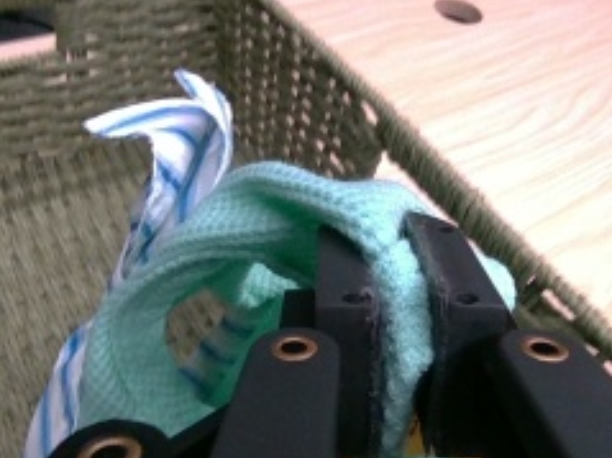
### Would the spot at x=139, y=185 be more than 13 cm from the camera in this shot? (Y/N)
Y

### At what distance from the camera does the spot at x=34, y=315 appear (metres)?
The spot at x=34, y=315 sits about 0.269 m away.

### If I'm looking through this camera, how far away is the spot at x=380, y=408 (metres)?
0.083 m.

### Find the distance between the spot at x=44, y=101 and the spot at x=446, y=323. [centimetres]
Estimated: 29.0 cm.

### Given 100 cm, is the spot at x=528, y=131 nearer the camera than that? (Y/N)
Y

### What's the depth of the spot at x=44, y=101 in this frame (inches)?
Close to 12.0 in.

